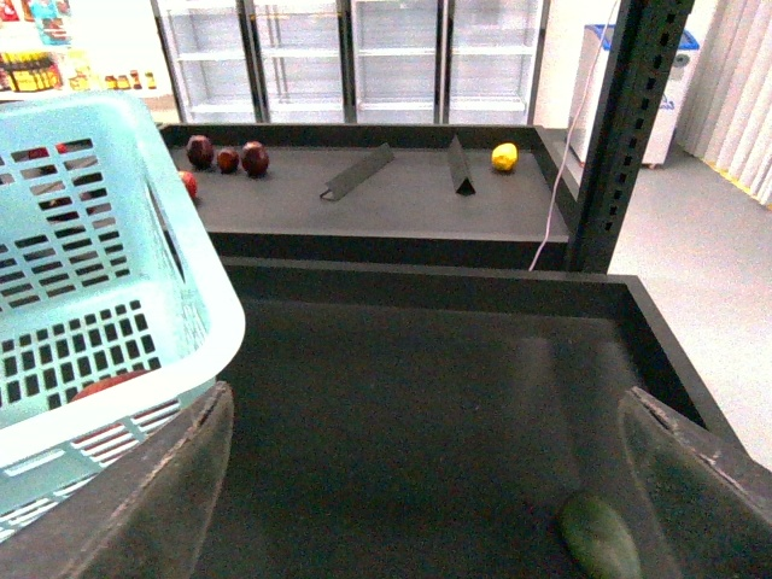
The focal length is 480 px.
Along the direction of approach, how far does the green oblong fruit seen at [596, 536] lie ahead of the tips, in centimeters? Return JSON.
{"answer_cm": 19}
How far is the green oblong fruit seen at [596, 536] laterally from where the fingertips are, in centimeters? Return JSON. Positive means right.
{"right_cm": 18}
